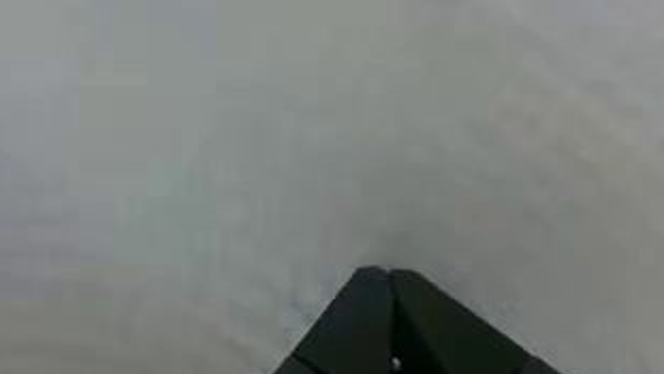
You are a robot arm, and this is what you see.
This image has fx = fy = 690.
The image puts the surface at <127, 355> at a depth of 12 centimetres.
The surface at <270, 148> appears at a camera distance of 11 centimetres.
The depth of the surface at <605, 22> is 11 centimetres.
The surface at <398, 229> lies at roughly 11 centimetres from the camera.
